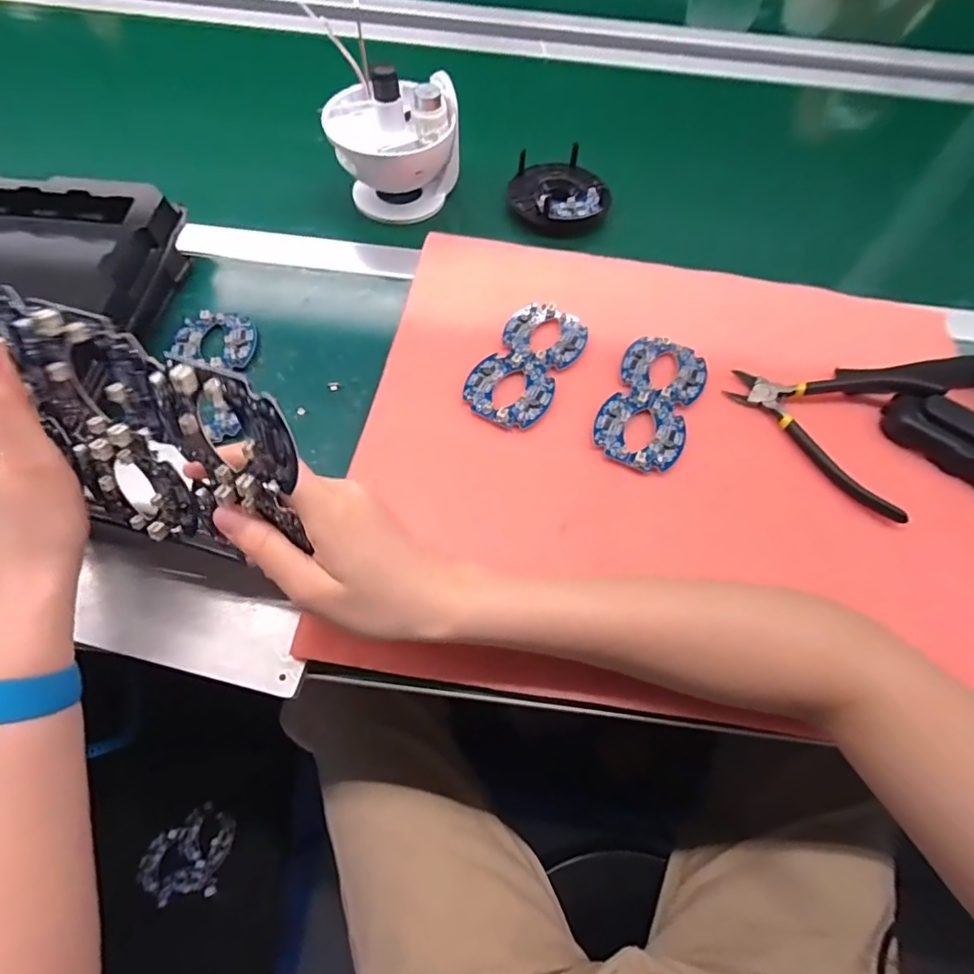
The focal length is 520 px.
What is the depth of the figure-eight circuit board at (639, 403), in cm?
41.0
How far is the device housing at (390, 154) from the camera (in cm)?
49.7
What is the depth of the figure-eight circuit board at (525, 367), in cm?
42.2
